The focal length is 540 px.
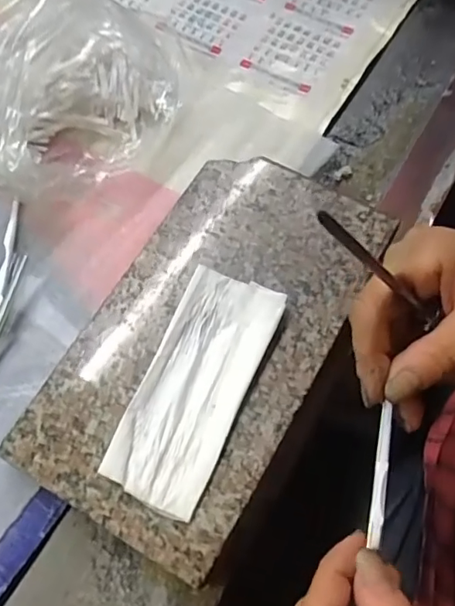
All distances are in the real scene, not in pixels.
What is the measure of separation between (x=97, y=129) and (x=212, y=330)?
19.7cm

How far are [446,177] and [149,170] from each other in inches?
8.29

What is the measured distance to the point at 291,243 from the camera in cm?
34.0

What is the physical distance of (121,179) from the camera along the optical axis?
0.393 meters

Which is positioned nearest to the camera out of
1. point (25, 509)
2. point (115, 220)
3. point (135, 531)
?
point (135, 531)

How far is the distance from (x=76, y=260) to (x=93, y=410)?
0.391ft

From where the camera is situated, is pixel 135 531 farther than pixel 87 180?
No

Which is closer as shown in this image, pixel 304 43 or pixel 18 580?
pixel 18 580

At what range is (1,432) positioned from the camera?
0.327 meters

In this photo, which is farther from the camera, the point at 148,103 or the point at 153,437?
the point at 148,103

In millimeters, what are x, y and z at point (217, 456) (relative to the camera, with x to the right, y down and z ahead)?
(-5, 82, 286)

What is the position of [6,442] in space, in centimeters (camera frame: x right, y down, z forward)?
(-12.2, 7.7, 29.7)

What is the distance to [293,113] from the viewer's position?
1.365ft

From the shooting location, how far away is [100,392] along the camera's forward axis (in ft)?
1.009

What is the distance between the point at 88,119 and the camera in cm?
41.1

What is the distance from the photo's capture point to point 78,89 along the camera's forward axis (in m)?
0.408

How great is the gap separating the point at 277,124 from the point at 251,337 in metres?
0.186

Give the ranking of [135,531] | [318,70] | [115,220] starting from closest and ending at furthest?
[135,531] < [115,220] < [318,70]

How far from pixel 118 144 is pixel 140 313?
0.512 ft

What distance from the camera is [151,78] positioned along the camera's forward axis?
1.355 feet

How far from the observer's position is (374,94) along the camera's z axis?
0.425 m

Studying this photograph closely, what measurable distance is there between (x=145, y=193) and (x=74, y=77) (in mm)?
103

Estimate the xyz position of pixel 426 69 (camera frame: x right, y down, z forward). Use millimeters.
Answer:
(156, -181, 434)
